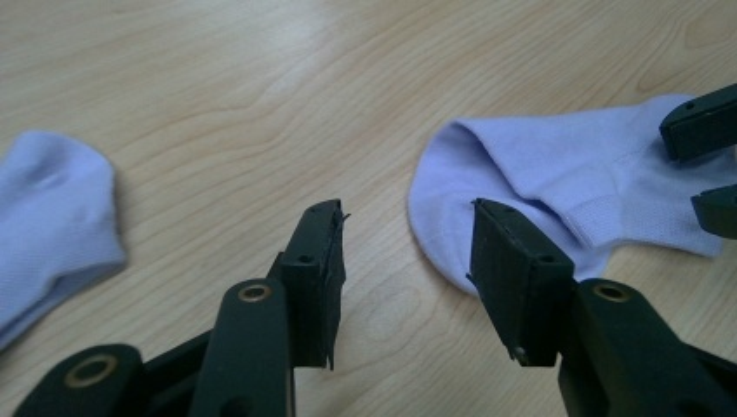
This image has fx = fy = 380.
Order point column 110, row 79 and point column 664, row 129 by distance to the camera: which is closest? -> point column 664, row 129
Of the two, point column 544, row 332 and point column 464, row 63, which is closest to the camera? -> point column 544, row 332
How far away does point column 247, row 306 sit from the point where this was shot? -> 2.6 inches
What's the camera depth reading for point column 21, row 200? -> 5.6 inches
What's the distance to point column 301, row 157 from the camera position? -> 6.7 inches
